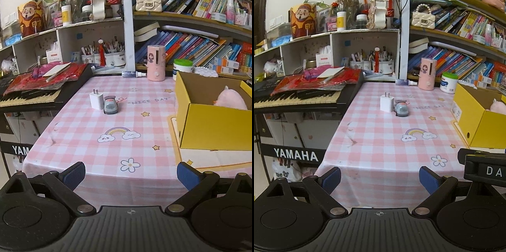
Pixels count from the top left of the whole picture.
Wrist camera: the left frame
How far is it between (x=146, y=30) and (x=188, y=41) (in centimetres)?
23.9

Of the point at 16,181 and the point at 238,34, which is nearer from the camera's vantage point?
the point at 16,181

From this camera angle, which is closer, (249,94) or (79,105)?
(249,94)

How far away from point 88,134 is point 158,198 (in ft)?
0.784

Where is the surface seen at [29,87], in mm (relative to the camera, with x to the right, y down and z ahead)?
(-457, -182, 615)

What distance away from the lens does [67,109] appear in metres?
0.526

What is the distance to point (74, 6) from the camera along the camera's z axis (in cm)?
66.9

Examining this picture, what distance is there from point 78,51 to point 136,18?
42.6cm

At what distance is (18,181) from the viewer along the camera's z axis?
7.0cm

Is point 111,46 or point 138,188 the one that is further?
point 111,46

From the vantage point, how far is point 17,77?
770 mm

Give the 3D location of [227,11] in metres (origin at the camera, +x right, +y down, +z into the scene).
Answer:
(0.546, -0.626, 0.524)

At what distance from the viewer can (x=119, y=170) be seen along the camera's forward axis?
1.014ft

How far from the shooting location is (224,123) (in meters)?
0.281

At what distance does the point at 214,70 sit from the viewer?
26.28 inches

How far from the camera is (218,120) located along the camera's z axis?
280 millimetres

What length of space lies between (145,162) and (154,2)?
69.6 cm
